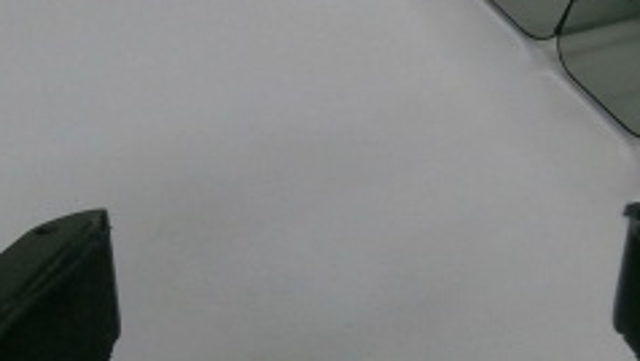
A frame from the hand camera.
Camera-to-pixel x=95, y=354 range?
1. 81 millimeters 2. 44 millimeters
1
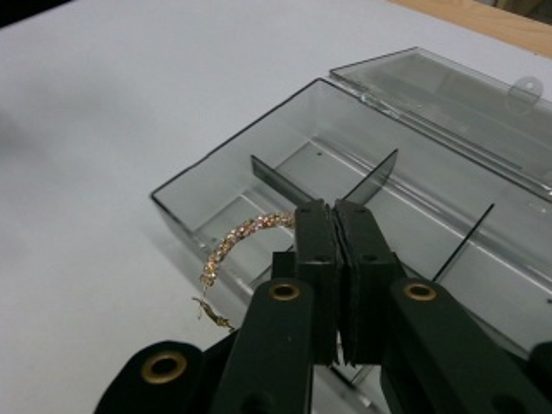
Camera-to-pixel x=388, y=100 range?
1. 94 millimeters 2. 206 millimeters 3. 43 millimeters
2
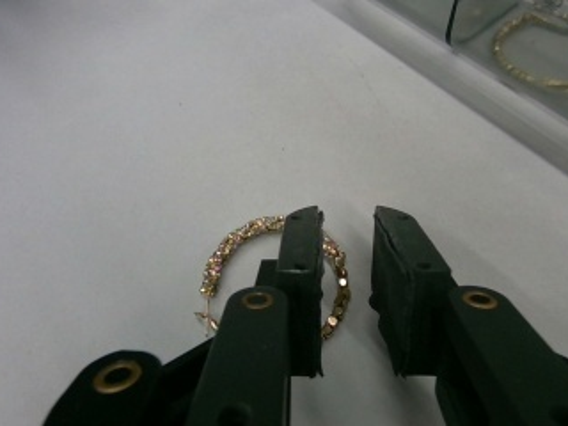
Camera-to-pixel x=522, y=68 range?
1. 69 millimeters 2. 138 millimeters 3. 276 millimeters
2
